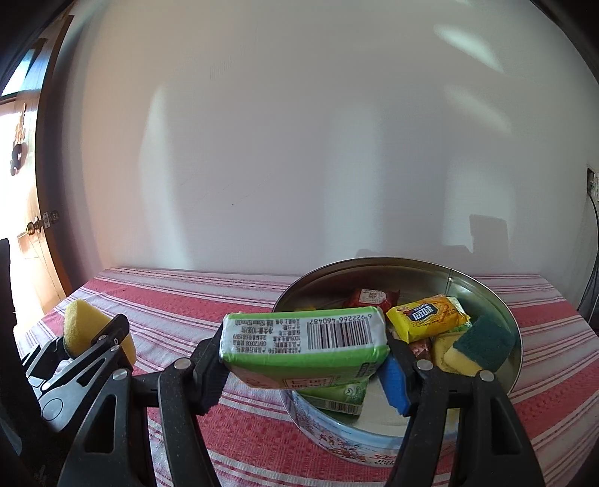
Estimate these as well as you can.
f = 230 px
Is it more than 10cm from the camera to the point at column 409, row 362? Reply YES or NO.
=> NO
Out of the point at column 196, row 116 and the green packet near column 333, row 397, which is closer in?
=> green packet near column 333, row 397
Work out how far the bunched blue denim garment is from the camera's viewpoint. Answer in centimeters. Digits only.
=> can't see any bunched blue denim garment
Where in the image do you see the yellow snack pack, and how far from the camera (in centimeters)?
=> column 427, row 315, 19.8cm
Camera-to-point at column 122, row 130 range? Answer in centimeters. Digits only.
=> 34.0
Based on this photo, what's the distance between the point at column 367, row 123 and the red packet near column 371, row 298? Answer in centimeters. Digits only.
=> 22.0
